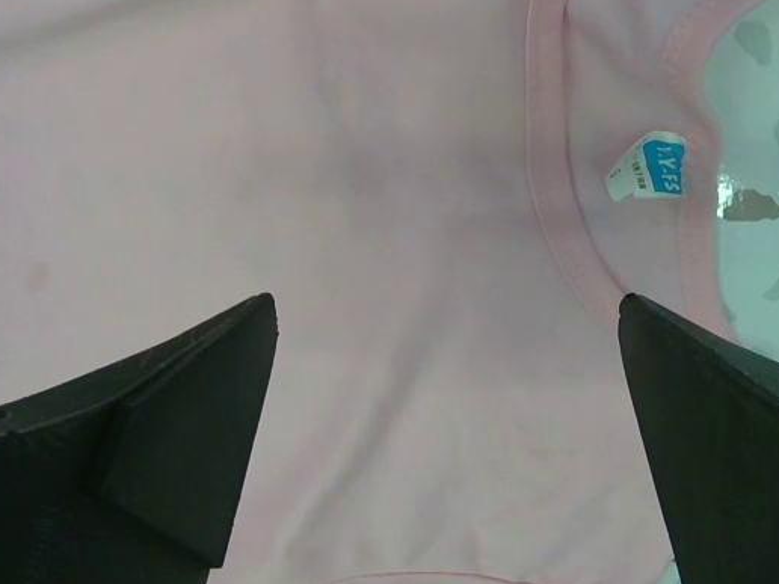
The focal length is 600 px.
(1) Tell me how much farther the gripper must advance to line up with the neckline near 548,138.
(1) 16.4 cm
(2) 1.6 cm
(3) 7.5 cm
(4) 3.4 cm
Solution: 3
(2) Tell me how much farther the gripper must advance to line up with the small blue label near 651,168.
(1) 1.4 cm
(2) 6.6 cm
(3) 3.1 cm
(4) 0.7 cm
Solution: 2
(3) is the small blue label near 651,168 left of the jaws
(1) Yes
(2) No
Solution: 2
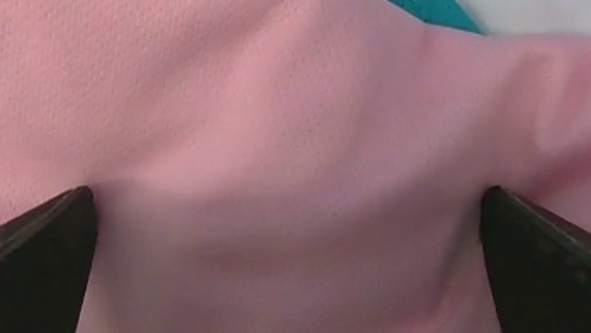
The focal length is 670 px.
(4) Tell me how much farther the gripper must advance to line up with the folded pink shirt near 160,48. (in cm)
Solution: 1.5 cm
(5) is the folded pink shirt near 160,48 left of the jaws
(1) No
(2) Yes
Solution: 2
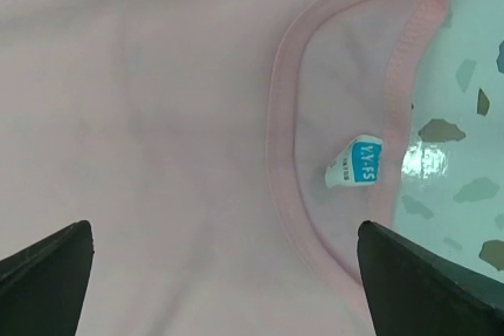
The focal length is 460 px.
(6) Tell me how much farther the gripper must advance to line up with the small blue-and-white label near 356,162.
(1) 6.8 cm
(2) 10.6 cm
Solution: 1
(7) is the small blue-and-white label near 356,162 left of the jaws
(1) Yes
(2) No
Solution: 2
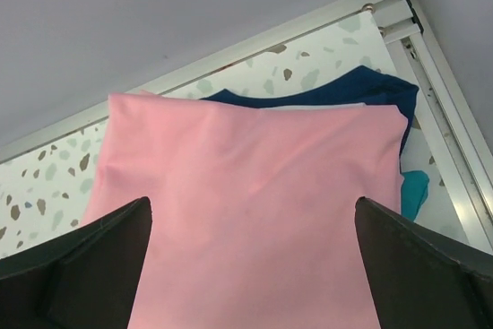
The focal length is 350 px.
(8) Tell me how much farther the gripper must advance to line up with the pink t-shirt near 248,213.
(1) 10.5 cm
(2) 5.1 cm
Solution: 2
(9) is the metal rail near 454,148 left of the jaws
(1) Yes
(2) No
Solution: 2
